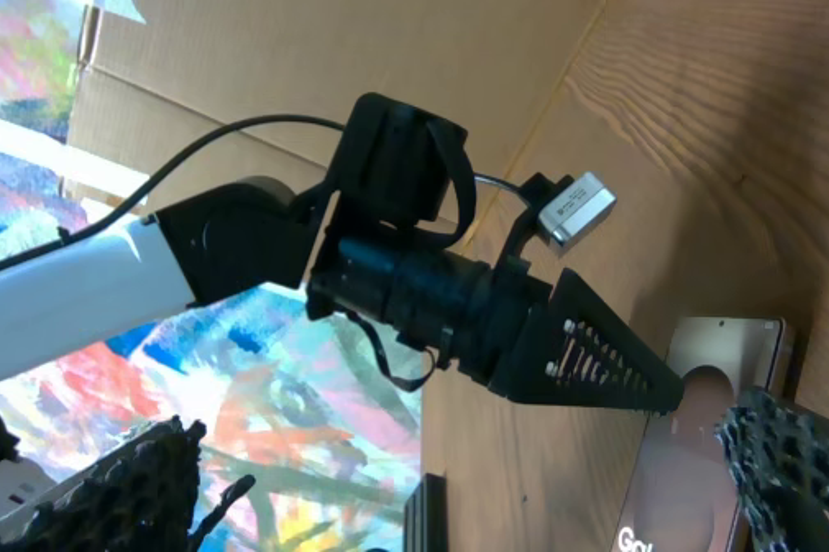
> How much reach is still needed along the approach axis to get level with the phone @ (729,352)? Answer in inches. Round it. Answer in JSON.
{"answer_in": 6}
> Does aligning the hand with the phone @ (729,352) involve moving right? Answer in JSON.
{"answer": true}
